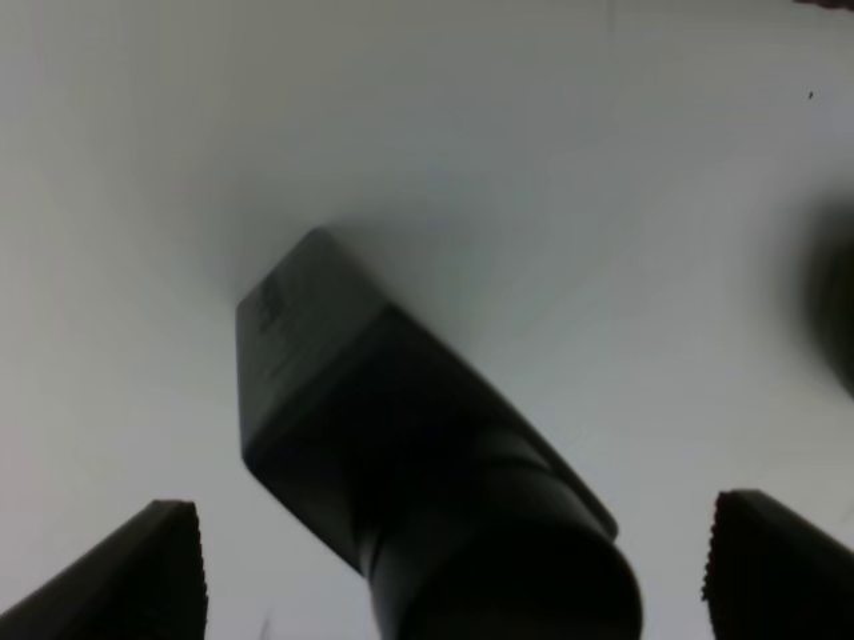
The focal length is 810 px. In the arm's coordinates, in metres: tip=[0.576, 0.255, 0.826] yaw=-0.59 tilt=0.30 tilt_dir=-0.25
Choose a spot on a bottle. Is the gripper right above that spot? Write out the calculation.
Bottle: pixel (399, 454)
Going straight down, the gripper lands at: (456, 522)
Gap right in the picture ~ -0.007 m
Gap up in the picture ~ 0.009 m
Picture right, in the arm's axes = (cos(yaw), sin(yaw)) = (cos(-0.59), sin(-0.59)) = (0.831, -0.556)
Picture up, in the arm's axes = (-sin(yaw), cos(yaw)) = (0.556, 0.831)
Move = gap right * picture right + gap up * picture up = -0.007 * (0.831, -0.556) + 0.009 * (0.556, 0.831) = (-0.001, 0.011) m
Target = tip + move = (0.576, 0.255) + (-0.001, 0.011) = (0.575, 0.266) m
Distance to move = sqrt((-0.001)**2 + 0.011**2) = 0.011 m
Lined up (within 0.02 m)? 0.011 < 0.02, so yes
